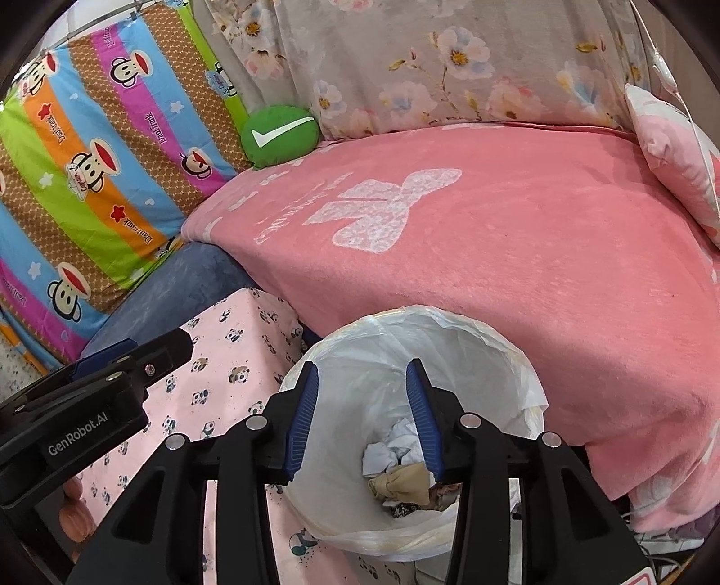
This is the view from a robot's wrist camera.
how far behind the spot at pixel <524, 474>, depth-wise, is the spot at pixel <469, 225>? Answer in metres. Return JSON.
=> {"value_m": 0.270}
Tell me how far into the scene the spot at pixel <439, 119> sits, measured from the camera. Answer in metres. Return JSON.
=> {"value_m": 0.730}
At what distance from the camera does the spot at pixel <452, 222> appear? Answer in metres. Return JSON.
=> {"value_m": 0.349}
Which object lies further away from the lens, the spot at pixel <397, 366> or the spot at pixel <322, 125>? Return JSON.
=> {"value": "spot at pixel <322, 125>"}
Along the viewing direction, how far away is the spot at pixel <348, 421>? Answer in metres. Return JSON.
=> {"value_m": 0.364}
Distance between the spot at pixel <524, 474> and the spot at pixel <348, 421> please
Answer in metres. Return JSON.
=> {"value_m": 0.326}
